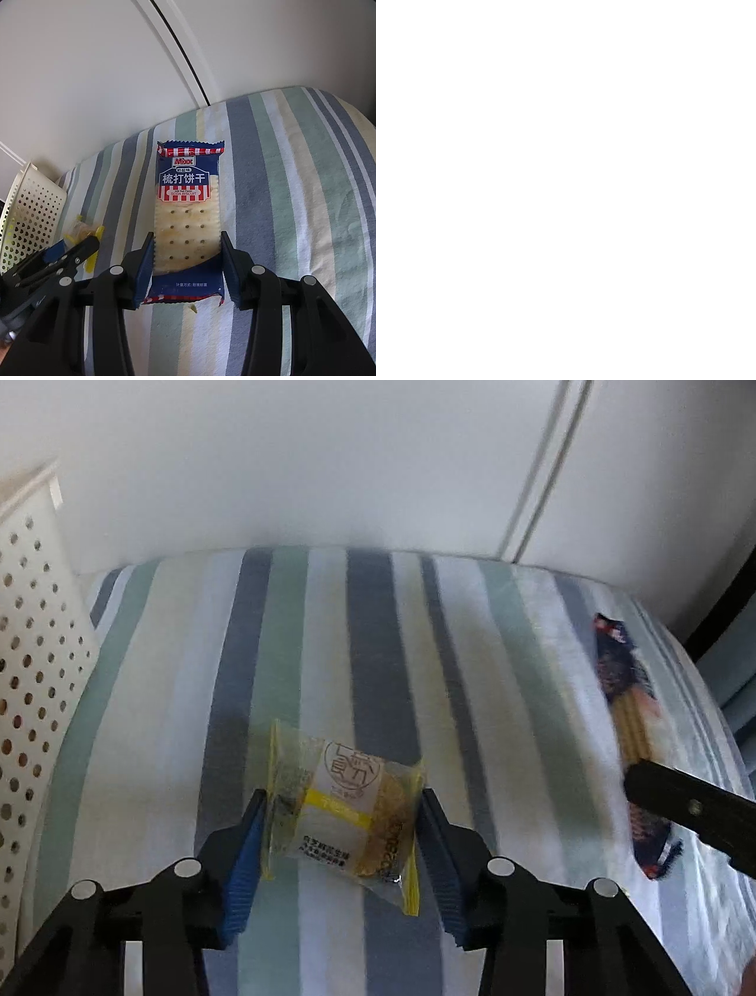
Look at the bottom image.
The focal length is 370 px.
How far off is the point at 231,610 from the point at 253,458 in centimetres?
8.8

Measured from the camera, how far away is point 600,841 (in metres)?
0.149

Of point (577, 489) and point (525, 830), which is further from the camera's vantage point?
point (577, 489)

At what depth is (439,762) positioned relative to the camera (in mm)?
155

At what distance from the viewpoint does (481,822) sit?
0.471 ft

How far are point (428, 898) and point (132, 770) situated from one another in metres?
0.130

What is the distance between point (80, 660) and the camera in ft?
0.414

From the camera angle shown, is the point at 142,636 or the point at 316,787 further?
the point at 142,636

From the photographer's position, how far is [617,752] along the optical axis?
182mm

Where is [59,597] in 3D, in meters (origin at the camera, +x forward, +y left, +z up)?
(0.102, 0.127, 0.040)

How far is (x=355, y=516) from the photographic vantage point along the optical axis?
211 millimetres

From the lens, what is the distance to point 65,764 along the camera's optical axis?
0.113 meters

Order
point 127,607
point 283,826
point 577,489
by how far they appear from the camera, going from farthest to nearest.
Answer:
point 577,489, point 127,607, point 283,826

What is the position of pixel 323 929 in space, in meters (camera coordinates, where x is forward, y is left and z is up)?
(0.107, 0.017, -0.085)

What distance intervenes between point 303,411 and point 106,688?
0.172 meters

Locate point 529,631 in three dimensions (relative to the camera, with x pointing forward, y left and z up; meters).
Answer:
(0.220, -0.098, 0.037)

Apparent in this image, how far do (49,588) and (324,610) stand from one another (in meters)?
0.137

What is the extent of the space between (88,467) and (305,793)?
0.694 ft

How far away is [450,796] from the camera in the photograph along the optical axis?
0.484 feet

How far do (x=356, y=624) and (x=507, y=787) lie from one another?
0.364ft

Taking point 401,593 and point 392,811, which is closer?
point 392,811

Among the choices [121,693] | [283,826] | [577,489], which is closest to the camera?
[283,826]

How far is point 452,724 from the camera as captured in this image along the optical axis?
0.168 meters
